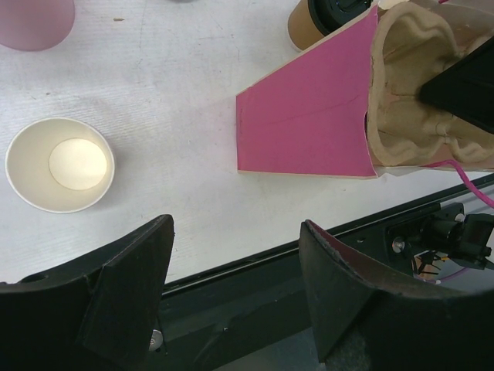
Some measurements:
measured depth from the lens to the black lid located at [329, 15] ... 35.2cm.
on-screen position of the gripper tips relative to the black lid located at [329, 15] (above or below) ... Below.
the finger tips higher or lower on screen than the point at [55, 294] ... Higher.
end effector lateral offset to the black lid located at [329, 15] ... Right by 9.9cm.
